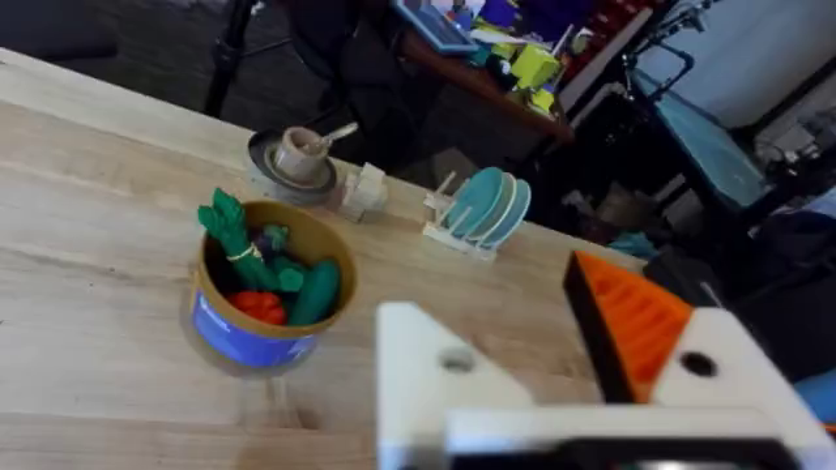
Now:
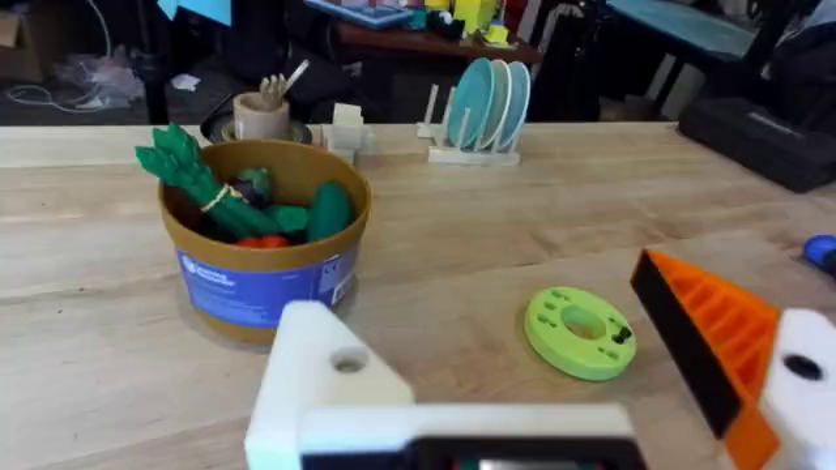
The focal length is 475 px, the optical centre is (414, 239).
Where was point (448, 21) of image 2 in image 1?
[505, 71]
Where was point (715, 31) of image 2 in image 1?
[733, 169]
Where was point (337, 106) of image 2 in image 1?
[367, 166]
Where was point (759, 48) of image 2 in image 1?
[757, 210]
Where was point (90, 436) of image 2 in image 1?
[88, 401]
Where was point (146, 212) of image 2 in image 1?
[180, 209]
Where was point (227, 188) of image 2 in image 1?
[252, 248]
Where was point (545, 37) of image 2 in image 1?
[588, 108]
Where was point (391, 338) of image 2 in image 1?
[327, 393]
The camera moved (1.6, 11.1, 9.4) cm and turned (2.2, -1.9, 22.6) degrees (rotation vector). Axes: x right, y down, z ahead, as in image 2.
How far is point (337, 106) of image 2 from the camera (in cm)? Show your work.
Same point in image 1: (367, 166)
Lens distortion: small
Without the rotation = (367, 166) rotated by (-2.2, 1.9, -22.6) degrees = (362, 205)
Shift in y = 205 - 106 = 99 px
Pixels from centre = 205 - 239 = -34 px
Depth = (focal length * move down - pixels from centre * move ahead) / shift = (475 * 11.1 - (-34) * 9.4) / 99 = (5272.5 - (-319.6)) / 99 = 5592.1 / 99 = 56.5 cm
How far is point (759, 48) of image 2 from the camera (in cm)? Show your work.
Same point in image 1: (757, 210)
Lens distortion: small
Without the rotation = (757, 210) rotated by (-2.2, 1.9, -22.6) degrees = (744, 93)
Shift in y = 93 - 48 = 45 px
Pixels from centre = 93 - 239 = -146 px
Depth = (focal length * move down - pixels from centre * move ahead) / shift = (475 * 11.1 - (-146) * 9.4) / 45 = (5272.5 - (-1372.4)) / 45 = 6644.9 / 45 = 147.7 cm
